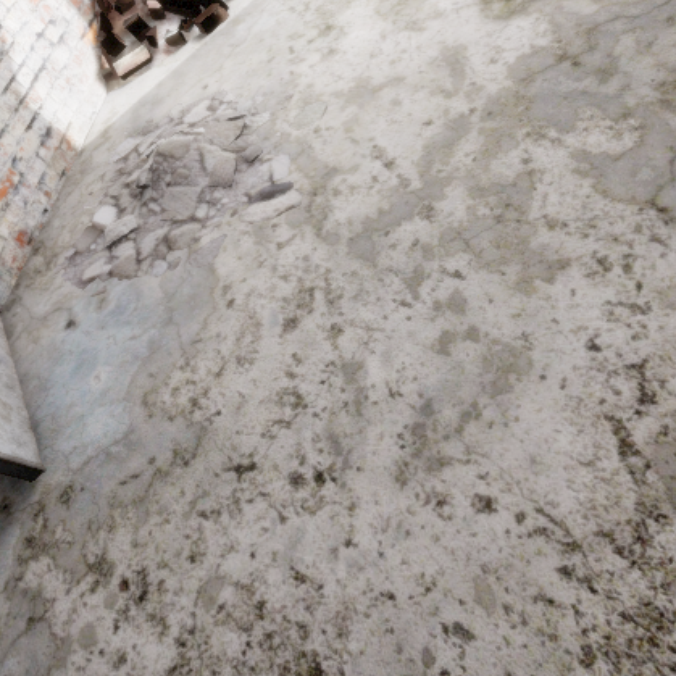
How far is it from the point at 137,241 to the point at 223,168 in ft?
1.88

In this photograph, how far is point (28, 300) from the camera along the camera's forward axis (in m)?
2.90

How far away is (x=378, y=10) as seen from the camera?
9.30ft

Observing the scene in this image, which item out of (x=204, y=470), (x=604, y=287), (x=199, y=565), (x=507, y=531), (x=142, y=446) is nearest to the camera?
(x=507, y=531)

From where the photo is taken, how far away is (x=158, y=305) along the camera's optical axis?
2.39m

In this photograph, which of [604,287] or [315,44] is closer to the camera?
[604,287]

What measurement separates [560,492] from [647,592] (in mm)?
271

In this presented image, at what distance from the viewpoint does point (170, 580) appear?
1711 mm

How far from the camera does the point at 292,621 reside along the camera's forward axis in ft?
4.83

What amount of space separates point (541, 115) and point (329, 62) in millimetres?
1381

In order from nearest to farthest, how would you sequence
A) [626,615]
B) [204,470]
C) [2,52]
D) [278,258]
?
[626,615], [204,470], [278,258], [2,52]

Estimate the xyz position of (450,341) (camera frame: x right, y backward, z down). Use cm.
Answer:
(37, -163, 1)

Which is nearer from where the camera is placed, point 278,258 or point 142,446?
point 142,446

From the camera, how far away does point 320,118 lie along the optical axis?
2.56m

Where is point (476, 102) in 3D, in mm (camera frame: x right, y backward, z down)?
(605, -2106, -1023)

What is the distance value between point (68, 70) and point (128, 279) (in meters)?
2.02

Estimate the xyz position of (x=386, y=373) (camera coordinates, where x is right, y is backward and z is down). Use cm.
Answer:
(17, -169, 11)

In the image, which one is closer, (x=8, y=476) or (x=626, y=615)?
(x=626, y=615)

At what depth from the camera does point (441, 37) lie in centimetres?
244

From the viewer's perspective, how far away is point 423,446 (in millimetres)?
1520

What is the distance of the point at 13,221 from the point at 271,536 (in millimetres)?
2529

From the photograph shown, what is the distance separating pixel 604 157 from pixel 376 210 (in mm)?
875

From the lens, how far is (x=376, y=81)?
2502 millimetres
